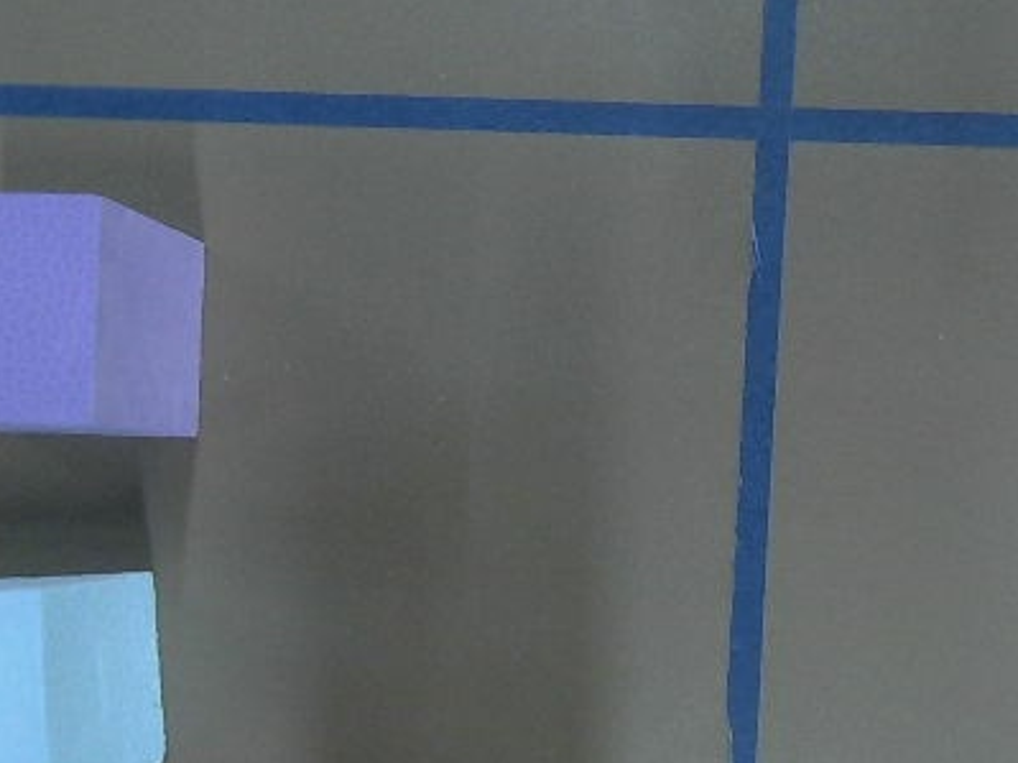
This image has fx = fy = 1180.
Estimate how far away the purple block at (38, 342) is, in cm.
31.1
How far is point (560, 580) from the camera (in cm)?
36.3
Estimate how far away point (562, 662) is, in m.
0.363
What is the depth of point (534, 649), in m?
0.363
